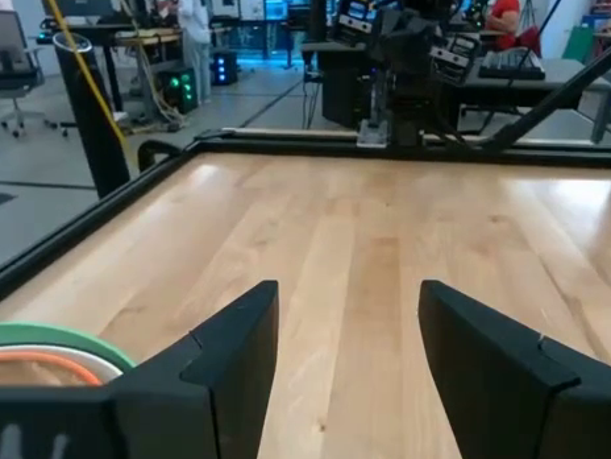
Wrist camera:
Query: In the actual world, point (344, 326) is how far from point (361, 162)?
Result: ~42.4 cm
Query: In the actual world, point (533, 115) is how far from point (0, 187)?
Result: ~349.9 cm
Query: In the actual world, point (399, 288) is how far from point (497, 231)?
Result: ~17.2 cm
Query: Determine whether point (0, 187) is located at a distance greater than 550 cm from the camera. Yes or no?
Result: No
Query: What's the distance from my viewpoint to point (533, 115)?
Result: ~68.0 cm
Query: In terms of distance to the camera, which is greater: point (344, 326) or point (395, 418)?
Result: Point (344, 326)
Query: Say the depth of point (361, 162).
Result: ~72.0 cm
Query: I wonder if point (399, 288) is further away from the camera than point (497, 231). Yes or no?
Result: No
